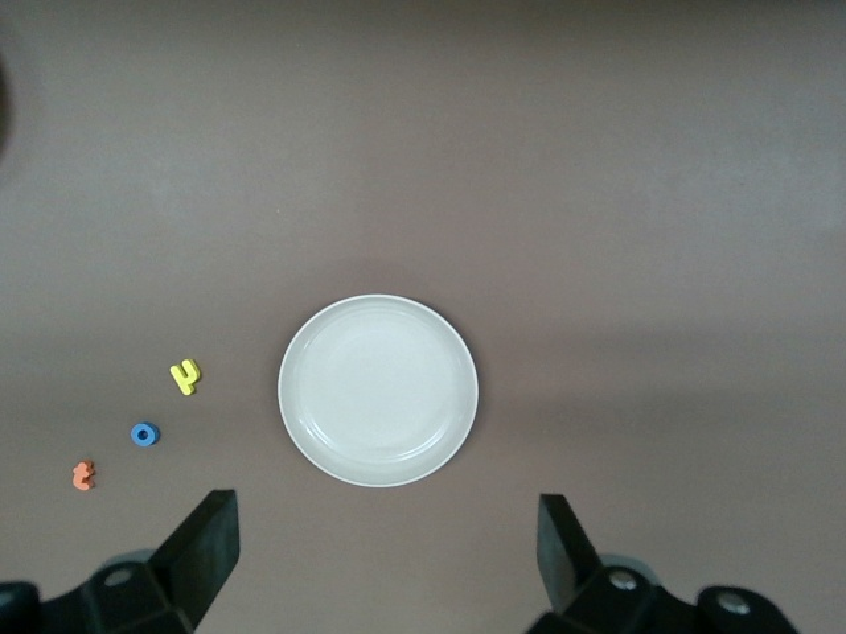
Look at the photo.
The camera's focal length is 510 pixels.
Compute the distance along the gripper's forward axis from the finger tips to the beige plate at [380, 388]. Answer in cm. A rough figure will do. Answer in JSON.
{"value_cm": 36}

State the lateral offset of the beige plate with respect to the gripper tips. Answer in cm. A rough figure will do. Answer in JSON. Use signs: + is right.
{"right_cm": -3}

